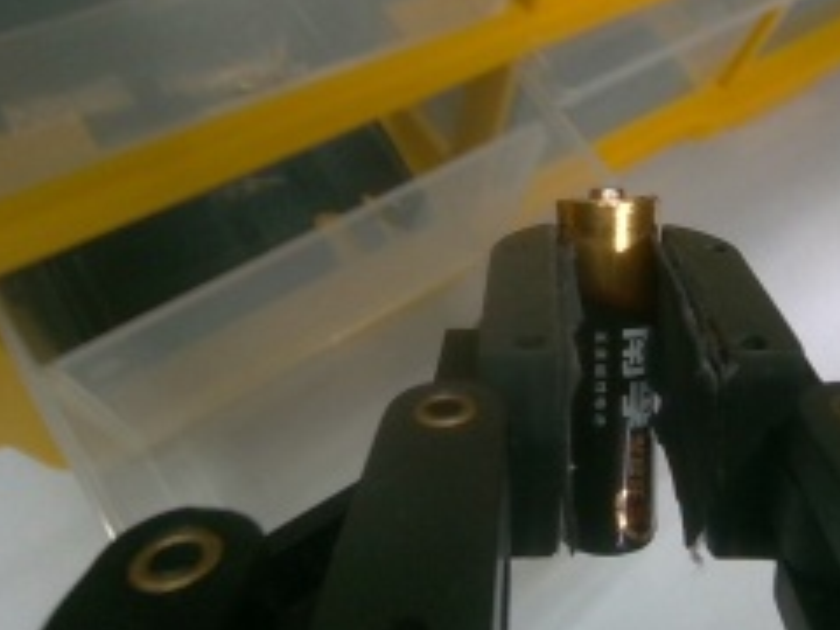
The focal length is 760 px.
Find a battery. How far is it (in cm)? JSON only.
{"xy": [603, 222], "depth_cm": 9.2}
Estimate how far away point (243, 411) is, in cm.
23.0
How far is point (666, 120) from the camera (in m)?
0.290
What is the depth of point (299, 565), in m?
0.061
